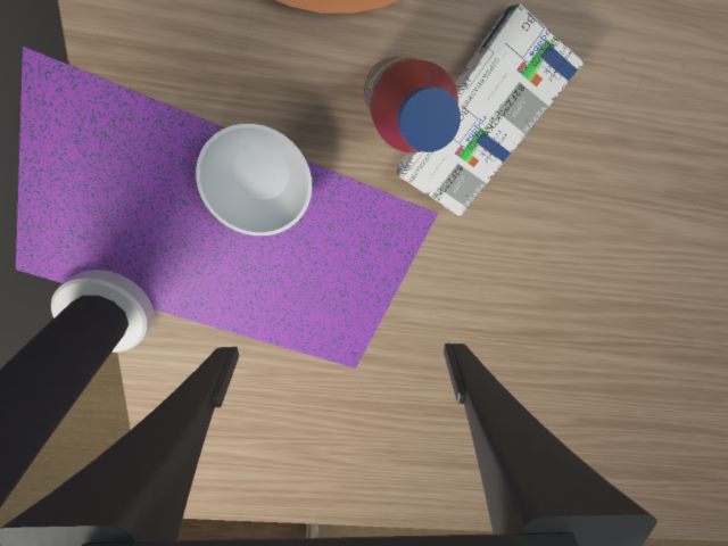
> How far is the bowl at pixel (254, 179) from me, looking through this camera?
365 millimetres
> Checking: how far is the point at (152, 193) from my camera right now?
371 millimetres
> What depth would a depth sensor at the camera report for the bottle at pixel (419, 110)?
199 millimetres
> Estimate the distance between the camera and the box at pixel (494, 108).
325 millimetres
